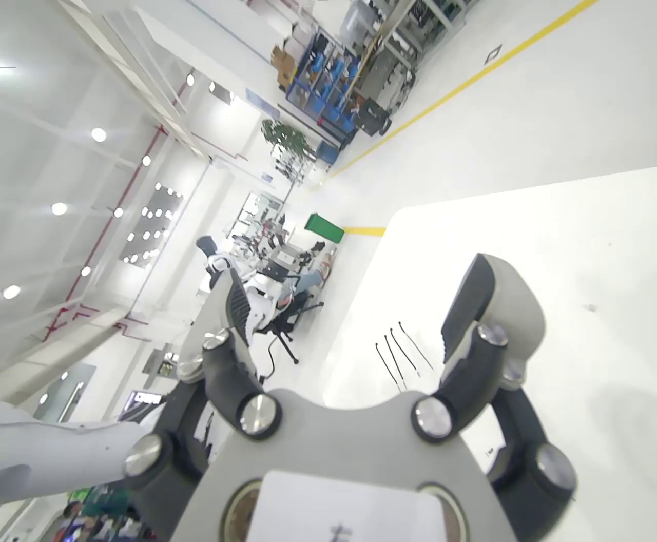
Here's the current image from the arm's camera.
1. What's the depth of pixel <485, 32> in this frame? Report lengths in m.
roughly 2.22 m
2. How far does the camera sit from pixel <606, 433>? Report lengths in m.
roughly 0.21 m
3. In this picture, how far from the camera is pixel <196, 302>? Report lengths in m.
roughly 6.37 m
4. Find the real distance, not the image one, between pixel <347, 137> and pixel <606, 433>. Report lengths in m.
roughly 5.48 m
5. Distance of pixel <149, 249> from camera < 8 m? (Y/N)
Y
6. Find the depth of pixel <607, 183>. Report lengths in m.
roughly 0.30 m
7. Give me the range from the camera to pixel <496, 82>. Report lengths in m.
roughly 1.76 m
8. the camera and pixel <347, 137> less than 2.3 m apart? (Y/N)
N
